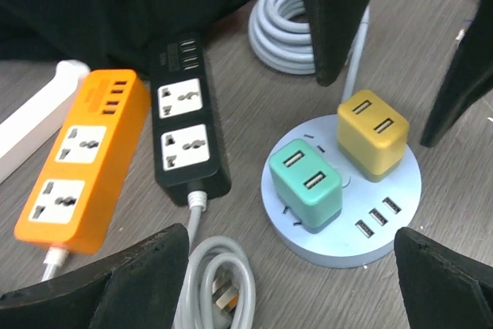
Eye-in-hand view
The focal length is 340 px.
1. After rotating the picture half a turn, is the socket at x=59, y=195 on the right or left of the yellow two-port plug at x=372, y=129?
right
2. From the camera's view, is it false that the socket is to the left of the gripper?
no
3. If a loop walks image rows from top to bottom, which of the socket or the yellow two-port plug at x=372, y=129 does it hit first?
the yellow two-port plug
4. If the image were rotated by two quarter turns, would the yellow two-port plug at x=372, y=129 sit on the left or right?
left
